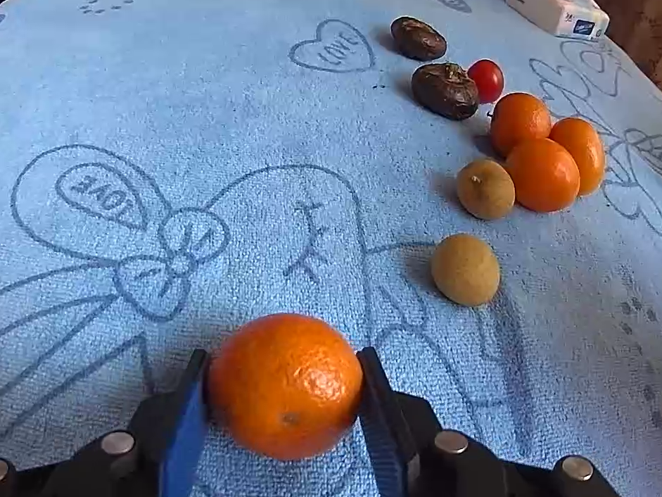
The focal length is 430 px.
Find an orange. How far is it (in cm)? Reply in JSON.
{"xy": [286, 376], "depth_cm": 9.7}
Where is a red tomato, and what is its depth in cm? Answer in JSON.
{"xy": [485, 72], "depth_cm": 24.0}
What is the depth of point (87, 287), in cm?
13.7
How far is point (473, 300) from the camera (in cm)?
14.7
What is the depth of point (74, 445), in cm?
10.3
